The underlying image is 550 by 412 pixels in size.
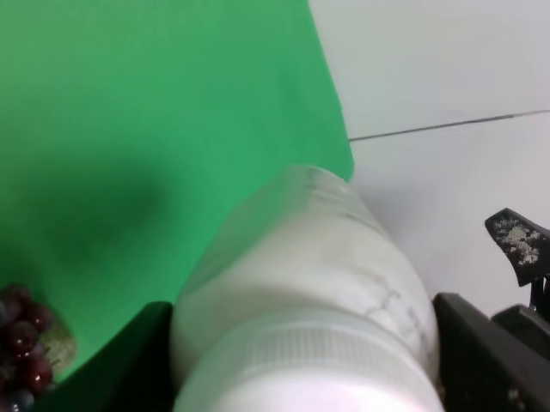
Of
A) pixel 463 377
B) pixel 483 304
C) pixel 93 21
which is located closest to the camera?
pixel 463 377

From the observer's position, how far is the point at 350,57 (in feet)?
1.99

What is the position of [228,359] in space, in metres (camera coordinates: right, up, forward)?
(-0.008, -0.023, 0.080)

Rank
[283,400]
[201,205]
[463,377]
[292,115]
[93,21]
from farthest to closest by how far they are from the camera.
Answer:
[292,115]
[201,205]
[93,21]
[463,377]
[283,400]

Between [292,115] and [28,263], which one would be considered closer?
[28,263]

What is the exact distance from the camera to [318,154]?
0.60m

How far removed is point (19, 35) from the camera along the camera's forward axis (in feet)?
1.01

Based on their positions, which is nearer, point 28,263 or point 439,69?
point 28,263

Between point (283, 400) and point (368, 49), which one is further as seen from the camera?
point (368, 49)

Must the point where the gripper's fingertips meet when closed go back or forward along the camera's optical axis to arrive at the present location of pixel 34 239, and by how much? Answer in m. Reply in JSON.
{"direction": "forward", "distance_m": 0.180}

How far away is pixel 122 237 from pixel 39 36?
135 millimetres

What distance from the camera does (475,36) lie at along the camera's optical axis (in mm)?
548

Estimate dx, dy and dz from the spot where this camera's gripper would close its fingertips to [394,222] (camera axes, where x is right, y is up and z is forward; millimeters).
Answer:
(153, 12, 589)

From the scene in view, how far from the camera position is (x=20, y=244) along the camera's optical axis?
29.6 cm

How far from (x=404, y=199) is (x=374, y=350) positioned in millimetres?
626

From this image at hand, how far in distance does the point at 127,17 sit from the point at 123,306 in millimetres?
204

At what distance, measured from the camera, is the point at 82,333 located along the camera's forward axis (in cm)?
32.4

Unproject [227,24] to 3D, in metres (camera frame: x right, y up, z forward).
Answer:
(-0.047, 0.164, 0.465)

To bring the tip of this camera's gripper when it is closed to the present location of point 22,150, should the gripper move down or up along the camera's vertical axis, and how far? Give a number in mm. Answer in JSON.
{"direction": "up", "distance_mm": 64}

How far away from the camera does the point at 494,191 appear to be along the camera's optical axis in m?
0.64

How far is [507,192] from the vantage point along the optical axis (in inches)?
24.94

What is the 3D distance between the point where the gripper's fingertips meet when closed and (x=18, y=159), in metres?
0.24

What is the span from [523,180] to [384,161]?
16.3cm

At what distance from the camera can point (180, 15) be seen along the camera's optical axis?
0.42 m

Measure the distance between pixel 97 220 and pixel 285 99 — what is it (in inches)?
10.47

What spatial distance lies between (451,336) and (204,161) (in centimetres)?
34.7

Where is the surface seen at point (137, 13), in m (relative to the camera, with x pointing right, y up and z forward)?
(-0.104, 0.143, 0.382)
